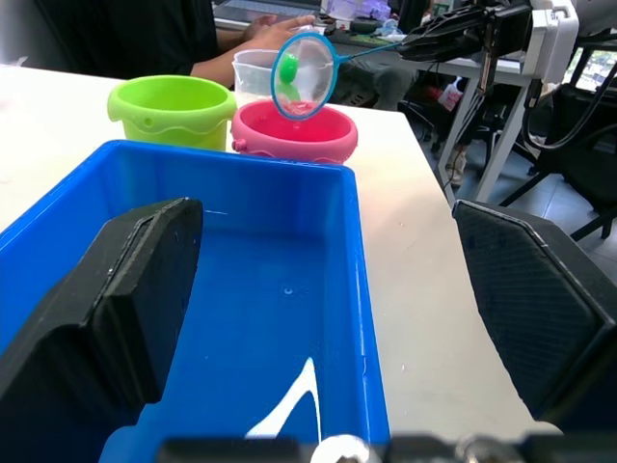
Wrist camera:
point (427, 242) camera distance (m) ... 0.372
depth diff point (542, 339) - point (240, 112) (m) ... -0.272
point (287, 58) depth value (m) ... 0.340
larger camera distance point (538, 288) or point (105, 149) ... point (105, 149)
